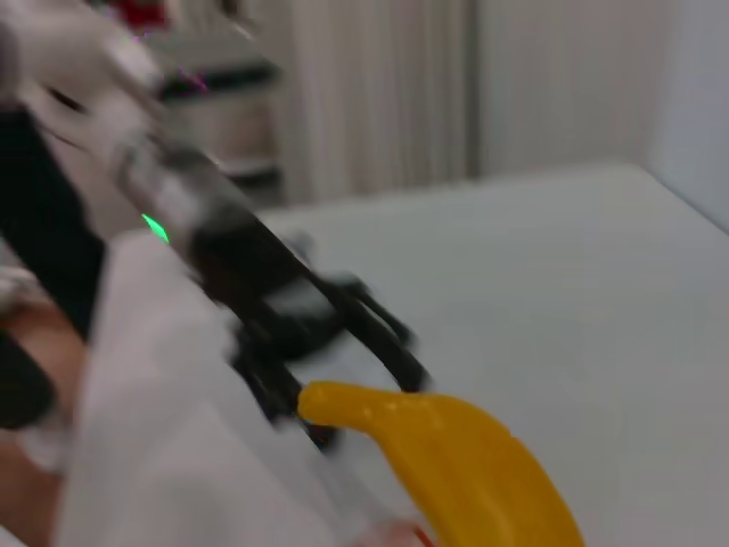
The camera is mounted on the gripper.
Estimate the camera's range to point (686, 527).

Around 41.1 centimetres

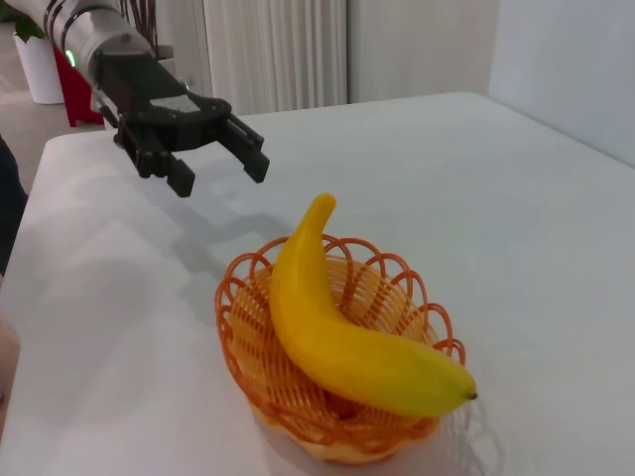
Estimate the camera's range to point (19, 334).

Around 40.2 centimetres

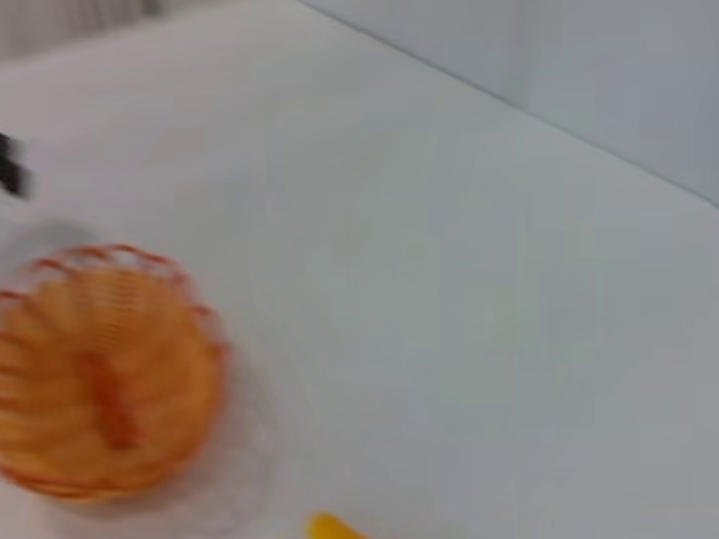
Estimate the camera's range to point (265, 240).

Around 50.8 centimetres

